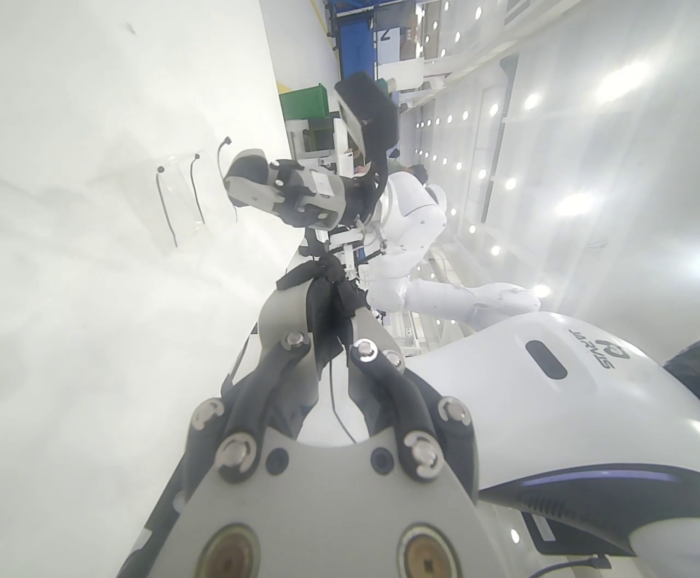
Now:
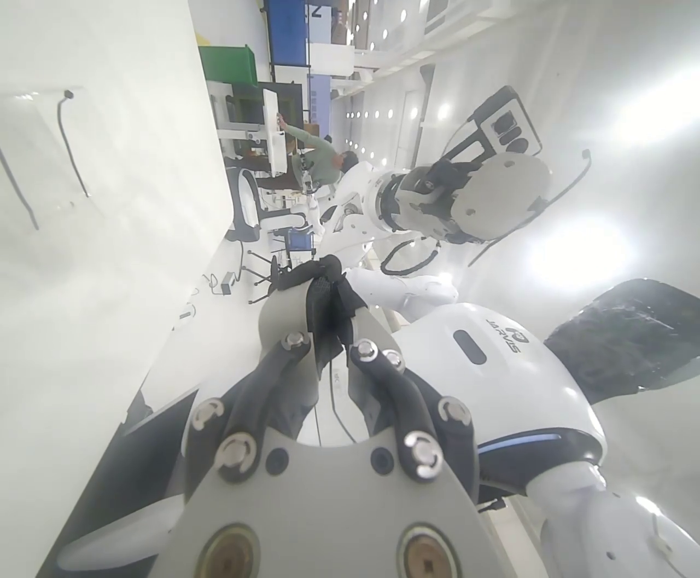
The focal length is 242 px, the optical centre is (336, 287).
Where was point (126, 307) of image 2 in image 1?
[224, 304]
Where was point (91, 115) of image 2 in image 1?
[208, 167]
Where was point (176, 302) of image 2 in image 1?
[259, 303]
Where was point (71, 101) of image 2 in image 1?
[198, 160]
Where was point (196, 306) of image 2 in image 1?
hidden
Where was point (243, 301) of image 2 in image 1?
hidden
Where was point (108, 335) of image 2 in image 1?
[213, 324]
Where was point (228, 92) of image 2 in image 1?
[304, 126]
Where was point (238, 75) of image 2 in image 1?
[313, 110]
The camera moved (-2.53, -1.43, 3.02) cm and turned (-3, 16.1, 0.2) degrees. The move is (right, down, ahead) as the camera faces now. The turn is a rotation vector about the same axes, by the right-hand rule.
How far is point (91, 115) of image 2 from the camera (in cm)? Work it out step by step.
Match in image 1: (208, 167)
Lens distortion: small
Corrected for the turn = (208, 167) rotated by (3, -16.1, -0.2) degrees = (95, 121)
Shift in y = 121 - 115 = 6 px, too small to triangulate
Depth: about 26.0 cm
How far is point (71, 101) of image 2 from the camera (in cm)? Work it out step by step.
Match in image 1: (198, 160)
Lens distortion: small
Corrected for the turn = (198, 160) rotated by (3, -16.1, -0.2) degrees = (79, 109)
Shift in x = 79 - 71 = 8 px, too small to triangulate
Depth: about 23.8 cm
